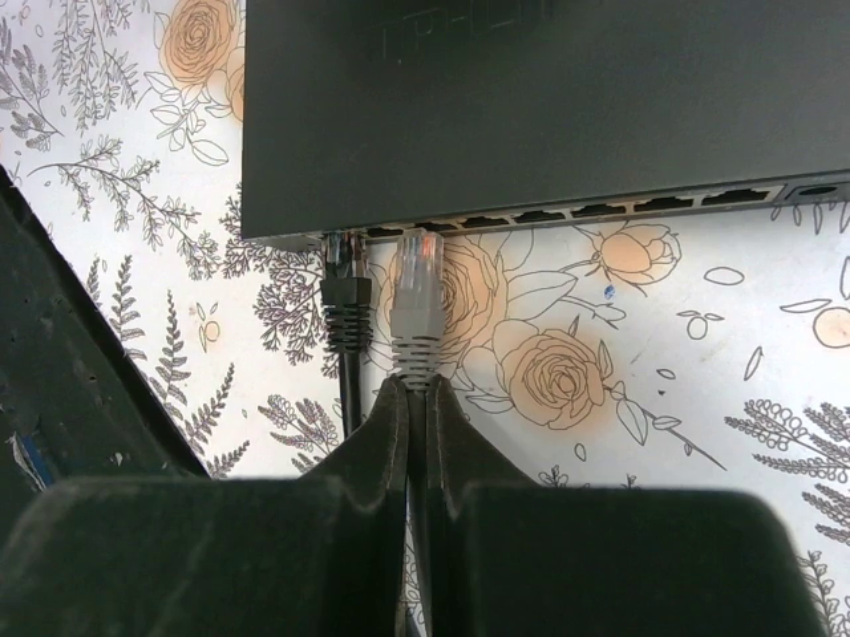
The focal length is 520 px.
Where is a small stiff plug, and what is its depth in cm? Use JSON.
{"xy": [417, 315], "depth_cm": 14.1}
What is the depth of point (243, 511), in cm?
3.3
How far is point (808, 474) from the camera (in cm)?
11.7
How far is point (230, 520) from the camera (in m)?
0.033
